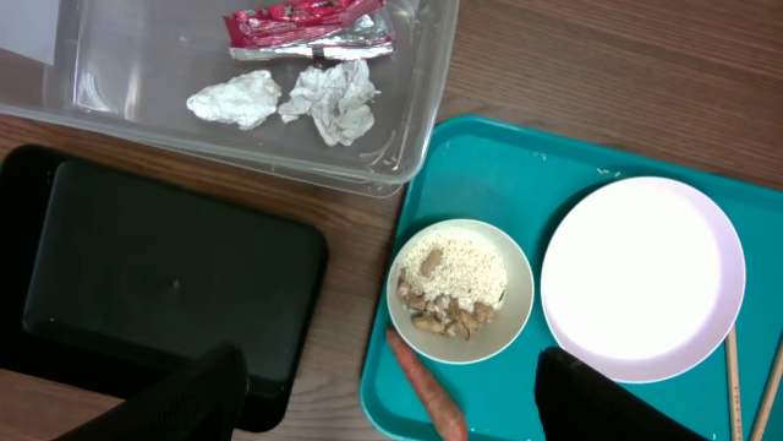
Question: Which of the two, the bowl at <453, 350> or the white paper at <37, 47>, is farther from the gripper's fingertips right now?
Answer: white paper

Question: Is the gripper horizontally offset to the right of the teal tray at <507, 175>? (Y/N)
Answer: N

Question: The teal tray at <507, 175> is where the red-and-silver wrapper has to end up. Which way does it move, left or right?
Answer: right

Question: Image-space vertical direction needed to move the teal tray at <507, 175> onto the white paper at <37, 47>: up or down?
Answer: up

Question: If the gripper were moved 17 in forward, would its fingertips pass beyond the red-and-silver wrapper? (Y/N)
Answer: Y

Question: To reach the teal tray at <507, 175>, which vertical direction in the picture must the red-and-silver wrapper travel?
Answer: down

